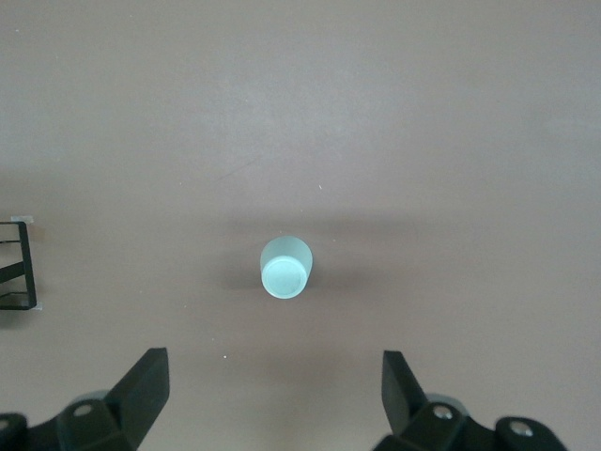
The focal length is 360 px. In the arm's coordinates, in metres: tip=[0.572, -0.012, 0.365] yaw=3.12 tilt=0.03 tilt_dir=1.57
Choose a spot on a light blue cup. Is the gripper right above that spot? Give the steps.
Light blue cup: pixel (286, 258)
Where the gripper would land: (292, 231)
Gap right in the picture ≈ -0.006 m
Gap up in the picture ≈ -0.020 m
Picture right, in the arm's axes = (cos(yaw), sin(yaw)) = (cos(3.12), sin(3.12)) = (-1.000, 0.022)
Picture up, in the arm's axes = (-sin(yaw), cos(yaw)) = (-0.022, -1.000)
Move = gap right × picture right + gap up × picture up = -0.006 × (-1.000, 0.022) + (-0.020) × (-0.022, -1.000) = (0.006, 0.020) m
Goal = tip + move = (0.572, -0.012) + (0.006, 0.020) = (0.578, 0.008) m
Distance to move = √(0.006² + 0.020²) = 0.021 m
Lined up (within 0.02 m)? 0.021 ≥ 0.02, so no
